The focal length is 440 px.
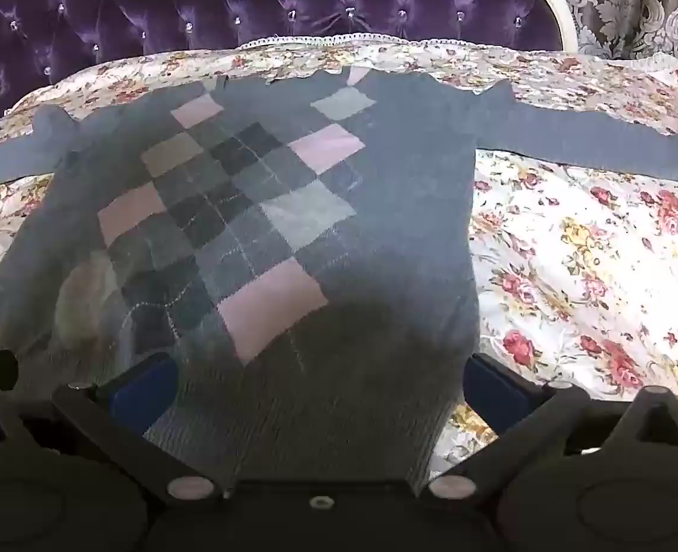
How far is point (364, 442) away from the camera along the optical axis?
17.6 cm

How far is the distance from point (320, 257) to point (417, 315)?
6.9 centimetres

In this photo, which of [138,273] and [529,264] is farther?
[529,264]

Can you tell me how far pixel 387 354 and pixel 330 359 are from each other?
0.027m

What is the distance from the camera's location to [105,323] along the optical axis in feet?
0.737

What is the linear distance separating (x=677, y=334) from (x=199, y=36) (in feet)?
2.535

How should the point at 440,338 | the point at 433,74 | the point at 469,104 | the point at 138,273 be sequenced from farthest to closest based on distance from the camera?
the point at 433,74 → the point at 469,104 → the point at 138,273 → the point at 440,338

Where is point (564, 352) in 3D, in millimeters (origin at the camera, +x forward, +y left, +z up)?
(218, -123, -42)

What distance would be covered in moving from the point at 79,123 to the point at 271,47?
310mm

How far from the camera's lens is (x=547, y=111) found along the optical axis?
0.409 m

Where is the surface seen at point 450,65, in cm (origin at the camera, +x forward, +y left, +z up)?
(53.1, -15.1, 27.7)

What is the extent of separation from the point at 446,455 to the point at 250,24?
694mm

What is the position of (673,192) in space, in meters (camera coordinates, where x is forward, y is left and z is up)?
(0.317, -0.308, 0.071)

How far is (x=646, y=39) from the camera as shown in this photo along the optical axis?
56.0 centimetres

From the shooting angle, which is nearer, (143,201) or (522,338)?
(522,338)

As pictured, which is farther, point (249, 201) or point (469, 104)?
point (469, 104)

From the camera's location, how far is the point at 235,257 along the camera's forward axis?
0.264 m

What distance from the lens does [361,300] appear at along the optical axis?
23.5cm

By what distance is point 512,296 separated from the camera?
248 millimetres

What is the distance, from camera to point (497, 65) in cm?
52.7

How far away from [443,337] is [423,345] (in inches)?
0.47

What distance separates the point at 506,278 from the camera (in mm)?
260

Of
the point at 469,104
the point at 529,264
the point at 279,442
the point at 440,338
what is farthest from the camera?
the point at 469,104
